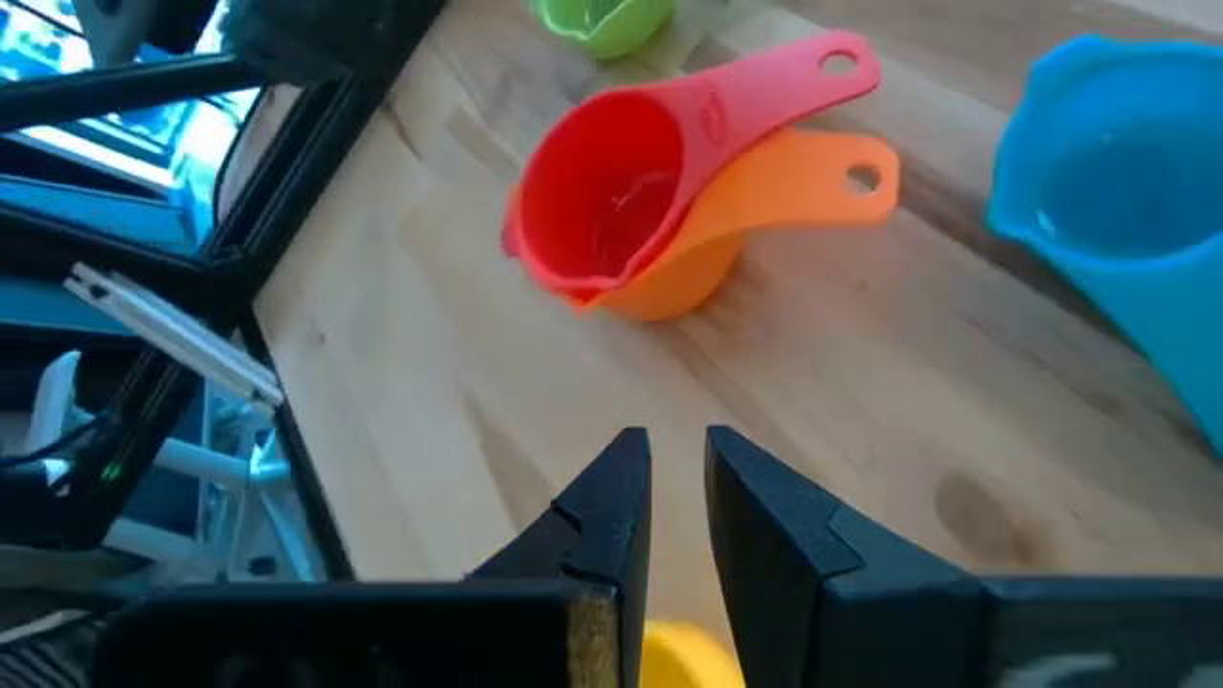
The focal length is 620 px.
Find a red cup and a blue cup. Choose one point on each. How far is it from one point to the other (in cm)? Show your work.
Red cup: pixel (625, 161), depth ≈ 26.0 cm
Blue cup: pixel (1105, 199), depth ≈ 18.3 cm
Offset in the image plane ≈ 14.6 cm
Depth offset = 26.0 - 18.3 = 7.7 cm
Total distance = √(offset in the image plane² + depth offset²) = √(14.6² + 7.7²) = 16.5 cm
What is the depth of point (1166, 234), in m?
0.17
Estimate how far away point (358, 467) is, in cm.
36.5
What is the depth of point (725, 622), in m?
0.23
